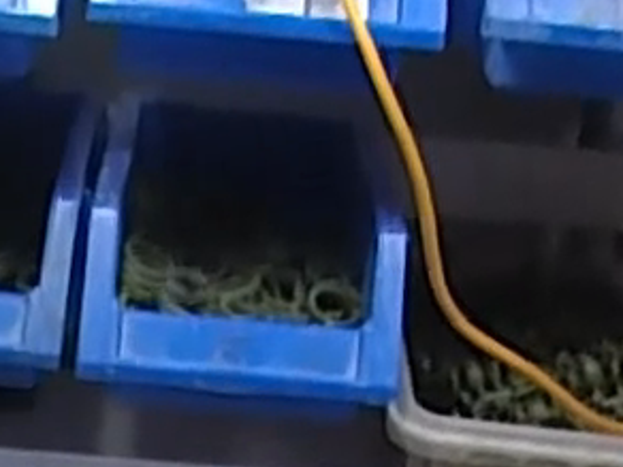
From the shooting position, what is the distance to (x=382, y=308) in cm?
52.8

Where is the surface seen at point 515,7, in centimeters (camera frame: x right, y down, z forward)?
(6.8, -7.6, 47.4)

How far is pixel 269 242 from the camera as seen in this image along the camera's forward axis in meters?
0.599

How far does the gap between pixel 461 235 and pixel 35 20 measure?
0.266 metres

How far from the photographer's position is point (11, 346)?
507 mm

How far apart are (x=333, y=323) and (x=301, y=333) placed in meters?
0.026

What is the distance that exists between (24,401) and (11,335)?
0.250 metres

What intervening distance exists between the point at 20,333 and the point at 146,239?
83mm

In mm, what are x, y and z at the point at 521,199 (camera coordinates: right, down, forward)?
(98, -16, 665)

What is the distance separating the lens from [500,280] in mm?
668

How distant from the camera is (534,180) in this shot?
664 millimetres

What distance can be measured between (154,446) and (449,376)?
0.193m

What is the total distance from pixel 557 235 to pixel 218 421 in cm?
20.7

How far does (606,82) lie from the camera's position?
50.2 cm

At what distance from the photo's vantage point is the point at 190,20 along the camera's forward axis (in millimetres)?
468

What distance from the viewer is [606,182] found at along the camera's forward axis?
2.211ft

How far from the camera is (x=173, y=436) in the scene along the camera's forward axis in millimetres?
731

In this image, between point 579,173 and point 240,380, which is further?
point 579,173

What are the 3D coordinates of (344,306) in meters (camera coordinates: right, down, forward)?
(0.013, 0.029, 0.561)
